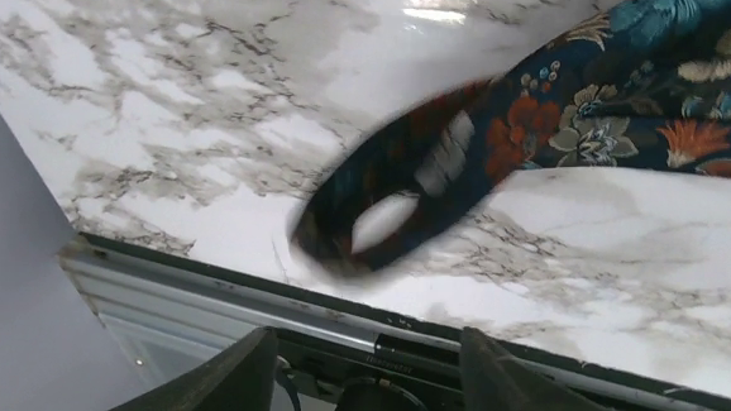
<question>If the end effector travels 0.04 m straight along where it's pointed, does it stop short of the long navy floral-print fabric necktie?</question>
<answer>yep</answer>
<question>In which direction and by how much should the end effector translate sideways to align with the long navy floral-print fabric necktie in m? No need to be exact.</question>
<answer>0.09 m right</answer>
